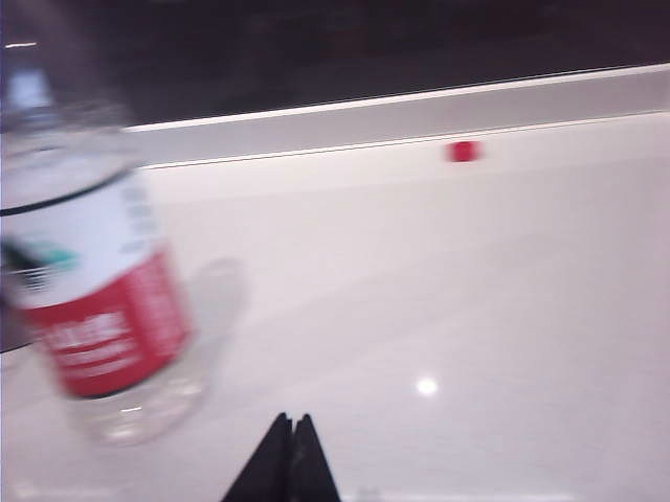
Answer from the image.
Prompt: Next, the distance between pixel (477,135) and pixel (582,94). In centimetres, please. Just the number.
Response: 12.6

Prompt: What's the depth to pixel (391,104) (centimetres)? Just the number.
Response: 58.9

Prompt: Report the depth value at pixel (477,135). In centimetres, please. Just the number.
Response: 59.0

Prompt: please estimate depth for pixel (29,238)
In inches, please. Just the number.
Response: 6.8

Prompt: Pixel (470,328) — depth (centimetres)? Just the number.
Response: 27.5

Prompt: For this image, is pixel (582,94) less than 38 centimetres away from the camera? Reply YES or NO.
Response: NO

